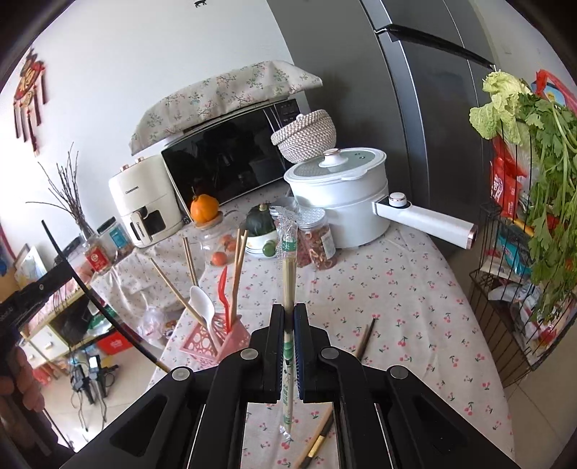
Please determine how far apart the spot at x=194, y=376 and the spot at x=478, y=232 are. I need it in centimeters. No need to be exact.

115

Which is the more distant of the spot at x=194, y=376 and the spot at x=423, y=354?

spot at x=423, y=354

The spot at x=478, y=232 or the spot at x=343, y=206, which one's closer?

spot at x=343, y=206

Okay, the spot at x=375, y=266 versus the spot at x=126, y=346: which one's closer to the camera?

spot at x=375, y=266

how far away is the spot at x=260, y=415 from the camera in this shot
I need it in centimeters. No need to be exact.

25

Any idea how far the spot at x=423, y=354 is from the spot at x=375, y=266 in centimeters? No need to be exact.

21

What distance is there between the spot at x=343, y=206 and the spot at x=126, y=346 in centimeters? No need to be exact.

120

